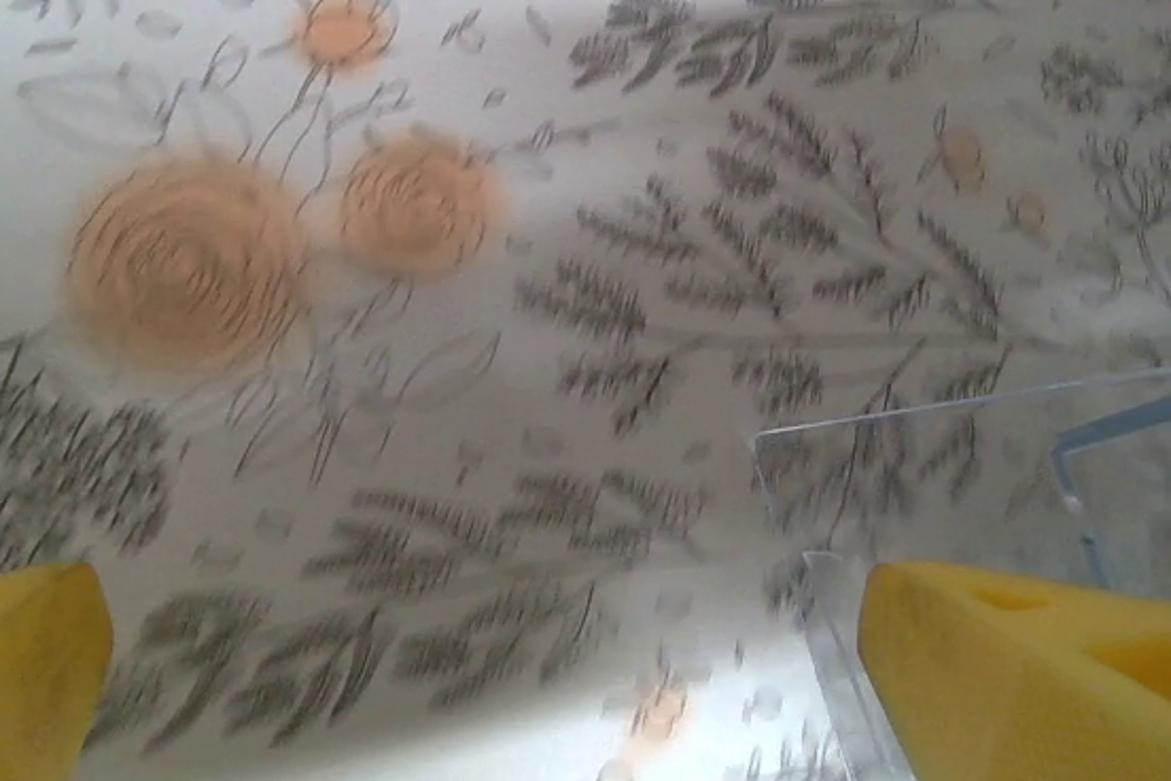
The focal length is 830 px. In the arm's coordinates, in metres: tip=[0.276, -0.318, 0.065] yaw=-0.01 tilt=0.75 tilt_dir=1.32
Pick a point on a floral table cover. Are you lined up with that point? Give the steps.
Floral table cover: at (353, 189)
Spot straight below the gripper: (452, 572)
Gap right in the image ≈ -0.018 m
Gap up in the image ≈ 0.068 m
Image right, in the arm's axes = (cos(yaw), sin(yaw)) = (cos(-0.01), sin(-0.01)) = (1.000, -0.010)
Image up, in the arm's axes = (-sin(yaw), cos(yaw)) = (0.010, 1.000)
Move = gap right × image right + gap up × image up = -0.018 × (1.000, -0.010) + 0.068 × (0.010, 1.000) = (-0.017, 0.068) m
New position = tip + move = (0.276, -0.318) + (-0.017, 0.068) = (0.259, -0.250) m
Length of the move = √((-0.017)² + 0.068²) = 0.070 m
Lined up (within 0.02 m)? 0.070 ≥ 0.02, so no
